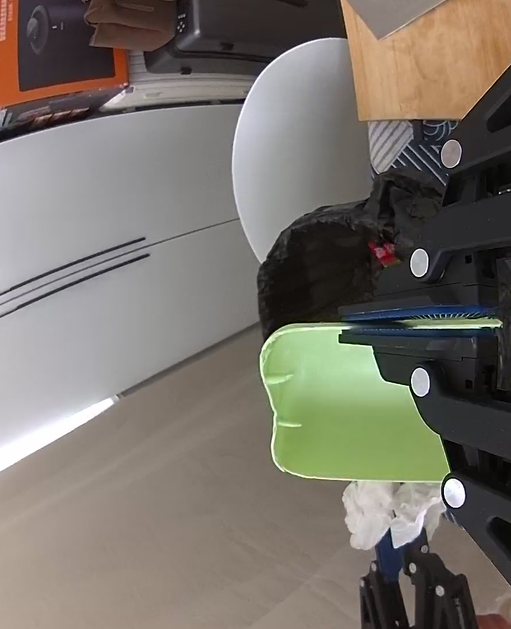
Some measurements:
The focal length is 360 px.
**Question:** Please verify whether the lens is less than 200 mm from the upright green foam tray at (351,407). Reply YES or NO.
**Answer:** YES

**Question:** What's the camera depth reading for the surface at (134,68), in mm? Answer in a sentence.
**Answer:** The estimated depth of the surface at (134,68) from the camera is 803 mm.

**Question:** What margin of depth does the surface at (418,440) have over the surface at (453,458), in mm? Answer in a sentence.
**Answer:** The front-to-back separation from the surface at (453,458) back to the surface at (418,440) is 62 mm.

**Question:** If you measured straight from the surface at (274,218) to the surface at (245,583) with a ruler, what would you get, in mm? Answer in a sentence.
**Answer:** The actual distance between the surface at (274,218) and the surface at (245,583) is close to 721 mm.

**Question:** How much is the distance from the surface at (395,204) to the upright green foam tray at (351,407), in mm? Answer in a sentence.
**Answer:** Taking depth into account, the surface at (395,204) and the upright green foam tray at (351,407) are 132 mm apart.

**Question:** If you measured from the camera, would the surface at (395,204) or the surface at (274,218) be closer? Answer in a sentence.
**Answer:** Of the surface at (274,218) and the surface at (395,204), the one nearer the lens is the surface at (395,204).

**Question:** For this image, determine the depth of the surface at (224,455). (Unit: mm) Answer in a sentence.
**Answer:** The estimated depth of the surface at (224,455) from the camera is 969 mm.

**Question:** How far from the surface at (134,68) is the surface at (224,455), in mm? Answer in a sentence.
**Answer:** Going straight from the surface at (224,455) to the surface at (134,68) covers 1161 mm.

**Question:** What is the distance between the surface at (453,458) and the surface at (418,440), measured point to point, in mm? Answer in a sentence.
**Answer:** The surface at (453,458) and the surface at (418,440) are 69 mm apart.

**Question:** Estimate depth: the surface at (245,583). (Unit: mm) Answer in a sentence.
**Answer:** The estimated depth of the surface at (245,583) from the camera is 603 mm.

